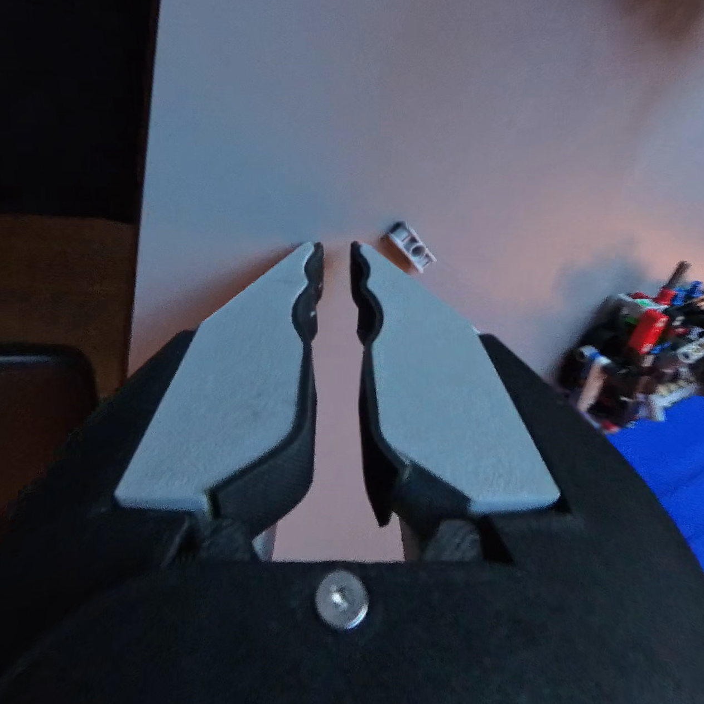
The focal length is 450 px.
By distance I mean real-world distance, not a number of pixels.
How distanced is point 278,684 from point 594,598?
3.8cm

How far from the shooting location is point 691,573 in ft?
0.203

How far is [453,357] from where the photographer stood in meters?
0.091

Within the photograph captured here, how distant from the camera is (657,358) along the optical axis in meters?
0.253

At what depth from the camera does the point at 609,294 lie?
0.241 m

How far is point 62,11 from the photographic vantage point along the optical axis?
148mm

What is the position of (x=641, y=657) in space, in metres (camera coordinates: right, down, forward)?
(0.029, 0.030, 0.052)

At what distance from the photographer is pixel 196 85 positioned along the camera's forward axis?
10.6cm

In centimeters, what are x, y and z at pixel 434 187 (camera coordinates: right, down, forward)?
(3.0, -6.1, 15.5)

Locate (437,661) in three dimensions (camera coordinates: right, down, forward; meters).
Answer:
(0.009, 0.030, 0.050)

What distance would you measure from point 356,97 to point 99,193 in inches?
6.01

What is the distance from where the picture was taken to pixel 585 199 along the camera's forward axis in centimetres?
19.0

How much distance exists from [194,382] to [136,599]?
0.038 m

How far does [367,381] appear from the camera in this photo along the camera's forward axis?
0.283ft

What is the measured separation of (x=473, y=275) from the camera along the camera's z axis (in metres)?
0.191
